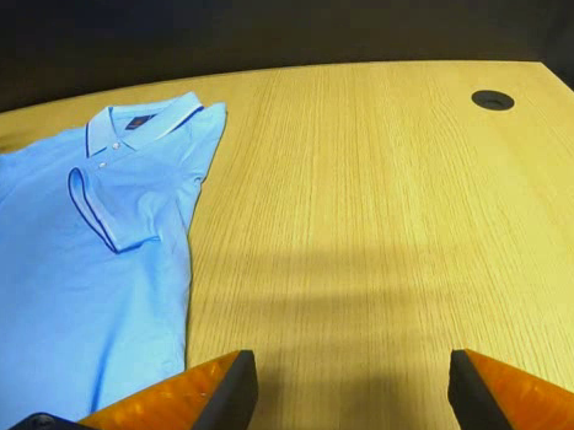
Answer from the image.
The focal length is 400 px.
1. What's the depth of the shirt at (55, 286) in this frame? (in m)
0.307 m, roughly.
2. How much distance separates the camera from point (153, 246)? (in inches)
Roughly 12.7 in from the viewpoint.
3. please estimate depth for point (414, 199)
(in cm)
Close to 32.4 cm.
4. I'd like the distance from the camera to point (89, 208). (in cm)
37.2 cm or so.
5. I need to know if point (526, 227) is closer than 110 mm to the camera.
no
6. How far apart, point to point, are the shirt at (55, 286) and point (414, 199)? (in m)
I'd say 0.331 m.
